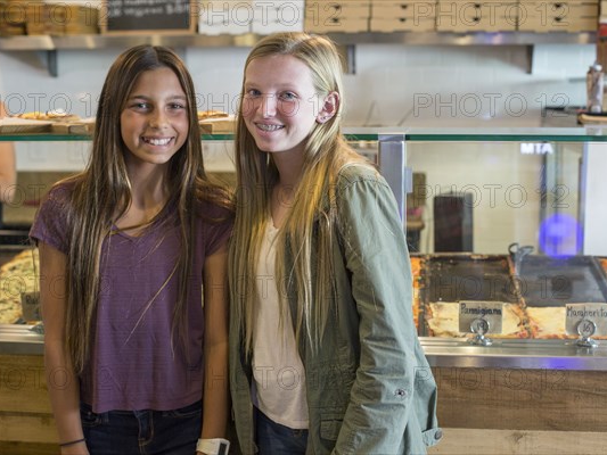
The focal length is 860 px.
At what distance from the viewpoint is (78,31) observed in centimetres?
471

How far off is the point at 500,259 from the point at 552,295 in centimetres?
28

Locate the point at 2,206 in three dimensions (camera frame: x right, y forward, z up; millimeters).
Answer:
(-943, 2704, 66)

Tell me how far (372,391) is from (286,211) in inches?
15.5

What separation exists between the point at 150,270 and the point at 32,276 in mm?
696

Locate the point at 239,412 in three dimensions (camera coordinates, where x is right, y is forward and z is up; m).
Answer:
(-0.13, 1.76, -0.38)

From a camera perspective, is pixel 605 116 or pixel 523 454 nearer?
pixel 523 454

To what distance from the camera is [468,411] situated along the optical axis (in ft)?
6.60

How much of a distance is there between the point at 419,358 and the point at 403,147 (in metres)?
0.49

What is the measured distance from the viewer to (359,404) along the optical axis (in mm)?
1589

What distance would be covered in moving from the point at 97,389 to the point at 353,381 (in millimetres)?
535

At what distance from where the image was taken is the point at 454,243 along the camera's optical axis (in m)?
2.66

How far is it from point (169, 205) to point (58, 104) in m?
3.70

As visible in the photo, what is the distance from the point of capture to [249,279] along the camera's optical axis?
1.71 metres

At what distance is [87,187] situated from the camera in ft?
5.83

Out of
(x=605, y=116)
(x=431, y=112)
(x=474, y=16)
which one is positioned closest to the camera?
(x=605, y=116)

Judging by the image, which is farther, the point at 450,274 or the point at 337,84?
the point at 450,274

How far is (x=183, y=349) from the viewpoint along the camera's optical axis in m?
1.80

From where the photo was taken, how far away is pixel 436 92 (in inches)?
195

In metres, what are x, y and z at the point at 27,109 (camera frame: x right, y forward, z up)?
(-1.70, 5.32, 0.73)

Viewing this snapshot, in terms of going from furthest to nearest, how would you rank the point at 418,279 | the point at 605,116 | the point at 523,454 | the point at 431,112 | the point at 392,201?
the point at 431,112
the point at 605,116
the point at 418,279
the point at 523,454
the point at 392,201

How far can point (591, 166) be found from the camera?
9.02ft

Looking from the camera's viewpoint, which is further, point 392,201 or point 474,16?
point 474,16
